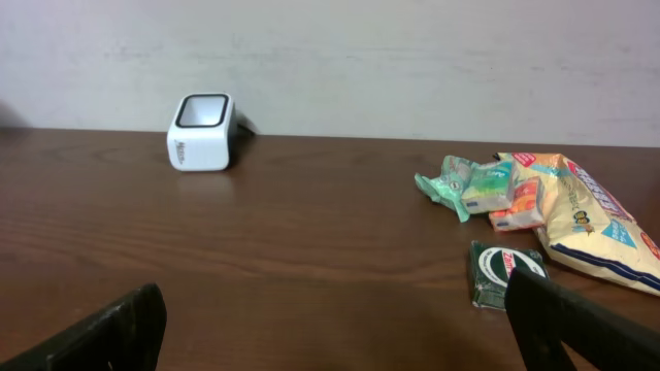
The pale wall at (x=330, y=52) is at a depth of 54.6 cm.
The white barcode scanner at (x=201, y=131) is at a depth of 48.0 cm.
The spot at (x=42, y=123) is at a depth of 66.2 cm.
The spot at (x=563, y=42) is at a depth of 51.3 cm.
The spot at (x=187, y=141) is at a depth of 47.8 cm.
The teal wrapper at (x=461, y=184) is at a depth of 41.8 cm.
